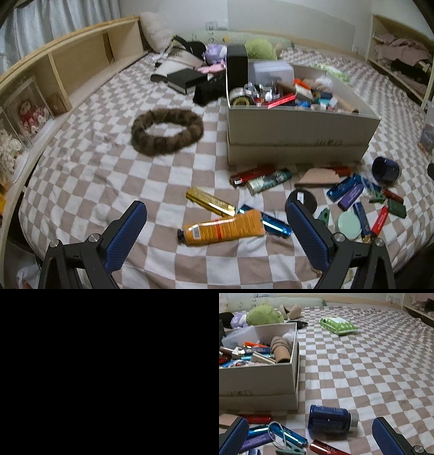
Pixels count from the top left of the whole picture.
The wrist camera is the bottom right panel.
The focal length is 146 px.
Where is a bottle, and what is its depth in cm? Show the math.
Location: (330, 421)
Endpoints: (331, 433), (334, 407)
Apparent size = sqrt((334 - 331)^2 + (433 - 407)^2) = 26 px
Actual size: about 4.7 cm
Distance from the camera = focal length * actual size / apparent size = 146 * 4.7 / 26 = 26.4 cm
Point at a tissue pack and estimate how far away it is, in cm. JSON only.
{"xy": [338, 326], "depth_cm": 63.9}
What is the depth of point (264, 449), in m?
0.230
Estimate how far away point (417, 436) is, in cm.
23.0
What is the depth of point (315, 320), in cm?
85.2
